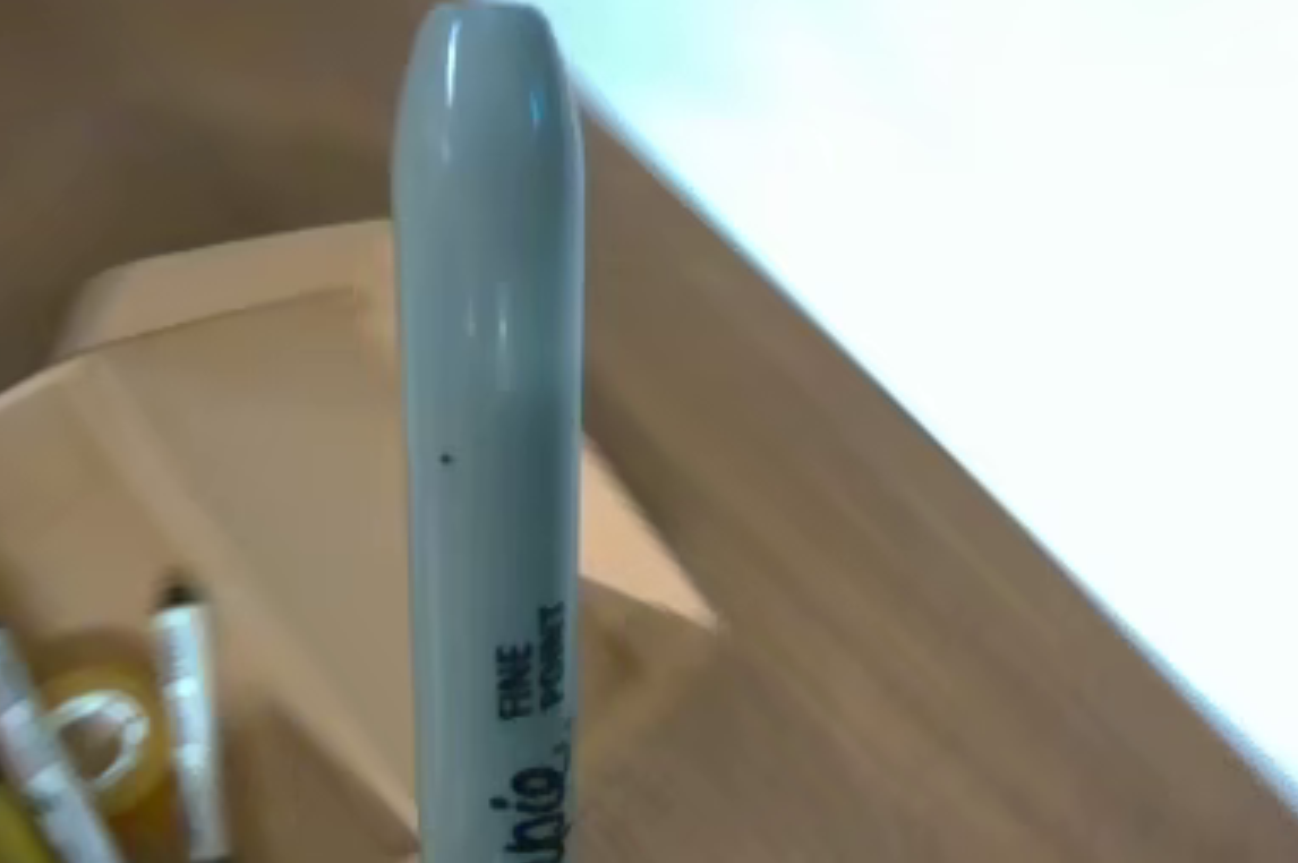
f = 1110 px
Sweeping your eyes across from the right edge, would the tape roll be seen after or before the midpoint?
after

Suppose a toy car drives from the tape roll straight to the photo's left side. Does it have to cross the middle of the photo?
no

